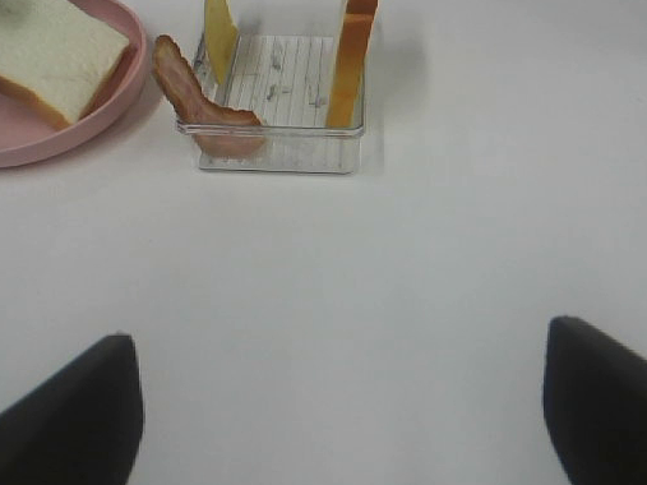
What distance is the spot at (163, 193) from the camera at?
[1] 465 mm
[2] 821 mm
1
What's the camera's distance to the spot at (588, 4)?
[1] 1064 mm
[2] 598 mm
2
Where along the depth axis is the spot at (312, 366), counting from the camera?
[1] 381 mm
[2] 638 mm
1
